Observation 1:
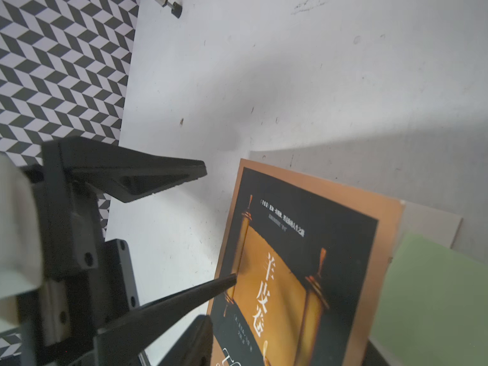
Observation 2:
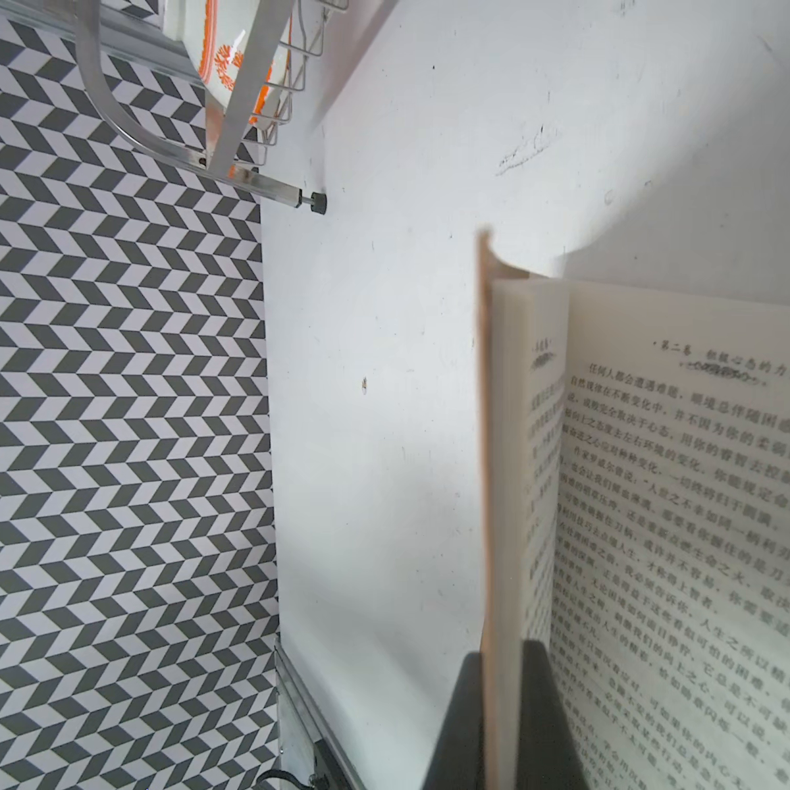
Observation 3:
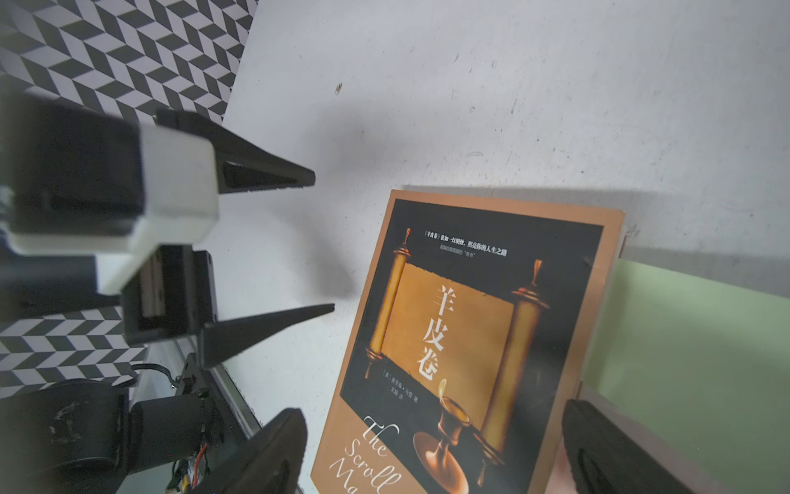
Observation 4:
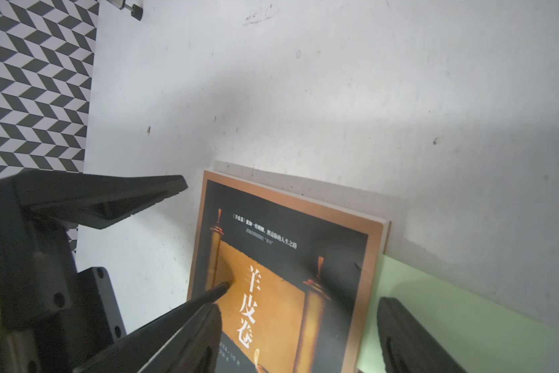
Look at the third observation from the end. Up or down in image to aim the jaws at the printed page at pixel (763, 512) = up
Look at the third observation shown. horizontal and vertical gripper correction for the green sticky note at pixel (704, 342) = 11.4 cm to the right, 1.3 cm up
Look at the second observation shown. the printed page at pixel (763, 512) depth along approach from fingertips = 3.2 cm
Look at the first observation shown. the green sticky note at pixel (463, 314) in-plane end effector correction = 9.1 cm to the right, 0.6 cm up
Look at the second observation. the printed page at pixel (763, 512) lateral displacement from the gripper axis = 8.3 cm to the right
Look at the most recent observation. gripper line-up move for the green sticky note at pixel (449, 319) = 7.3 cm to the right, 0.3 cm down
